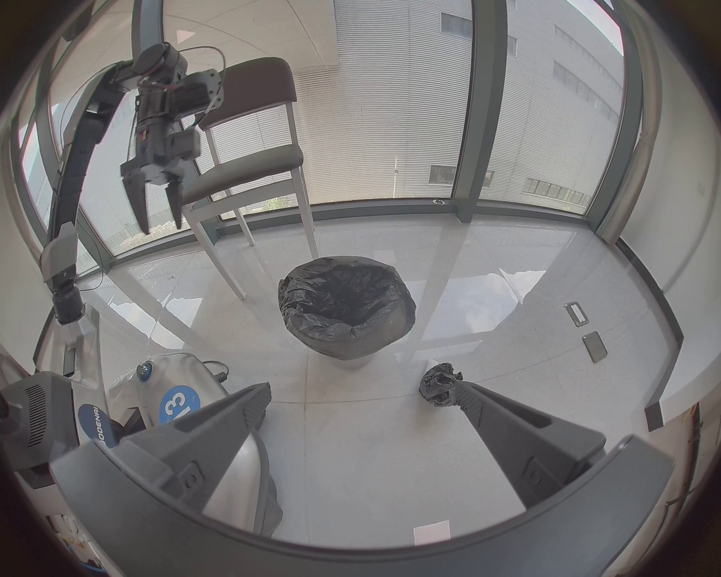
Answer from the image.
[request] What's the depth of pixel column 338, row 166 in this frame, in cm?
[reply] 89.1
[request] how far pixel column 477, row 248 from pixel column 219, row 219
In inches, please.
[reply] 57.6
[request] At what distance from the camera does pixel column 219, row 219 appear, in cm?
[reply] 100.9
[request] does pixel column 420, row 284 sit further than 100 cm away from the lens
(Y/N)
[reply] N
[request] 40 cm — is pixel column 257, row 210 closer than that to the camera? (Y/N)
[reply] N
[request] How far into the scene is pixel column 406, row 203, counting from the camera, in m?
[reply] 0.993
